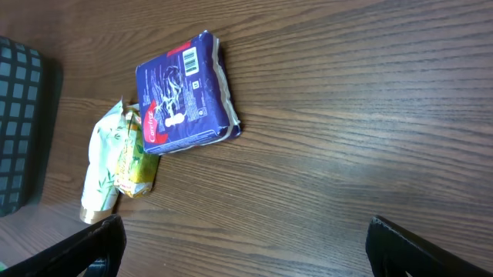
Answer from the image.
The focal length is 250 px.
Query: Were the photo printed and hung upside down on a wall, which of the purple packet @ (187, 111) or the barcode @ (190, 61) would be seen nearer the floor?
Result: the barcode
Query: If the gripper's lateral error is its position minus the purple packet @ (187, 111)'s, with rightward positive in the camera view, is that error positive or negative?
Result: positive
